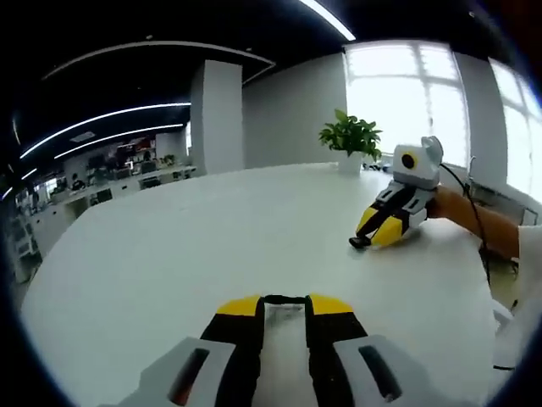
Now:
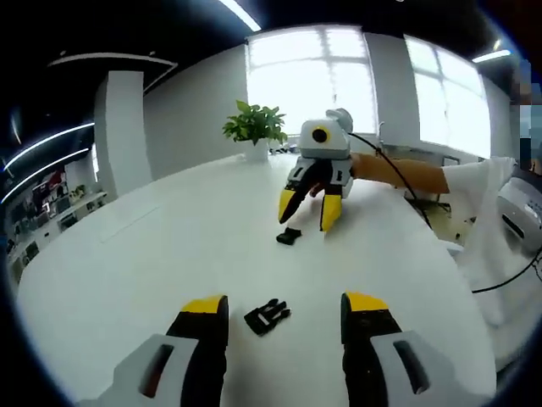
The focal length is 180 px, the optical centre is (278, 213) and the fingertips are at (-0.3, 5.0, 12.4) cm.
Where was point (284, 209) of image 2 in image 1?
[363, 224]
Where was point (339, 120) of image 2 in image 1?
[428, 149]
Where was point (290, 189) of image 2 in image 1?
[375, 208]
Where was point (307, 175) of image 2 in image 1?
[393, 199]
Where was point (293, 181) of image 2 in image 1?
[379, 201]
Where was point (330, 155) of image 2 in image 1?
[416, 183]
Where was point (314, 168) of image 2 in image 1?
[401, 193]
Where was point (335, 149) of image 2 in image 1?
[421, 178]
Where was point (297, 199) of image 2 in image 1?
[379, 219]
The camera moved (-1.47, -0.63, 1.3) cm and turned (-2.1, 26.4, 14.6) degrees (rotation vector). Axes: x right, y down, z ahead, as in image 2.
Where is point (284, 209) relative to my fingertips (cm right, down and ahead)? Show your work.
Match in image 1: (363, 224)
Lens distortion: too large to triangulate
Depth by eye ≈ 22.9 cm
Right of the camera = (x − centre x) × depth ÷ focal length = (284 − 278) × 22.9 ÷ 180 = 0.8 cm
Down from the camera = (y − centre y) × depth ÷ focal length = (209 − 213) × 22.9 ÷ 180 = -0.5 cm
From the fingertips = (right, down, depth) − fingertips = (0.8, -0.5, 22.9) − (-0.3, 5.0, 12.4) = (1.1, -5.5, 10.5) cm
If I closed now, would that point be between the fingertips? no
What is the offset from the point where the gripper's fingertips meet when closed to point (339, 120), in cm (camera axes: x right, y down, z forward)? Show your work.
Match in image 1: (428, 149)
Lens distortion: too large to triangulate
Depth by eye ≈ 24.1 cm
Right of the camera ≈ 9.4 cm
Down from the camera ≈ -14.4 cm
From the fingertips = (right, down, depth) − fingertips = (9.4, -14.4, 24.1) − (-0.3, 5.0, 12.4) = (9.7, -19.4, 11.7) cm
If I closed now, would that point be between the fingertips? no
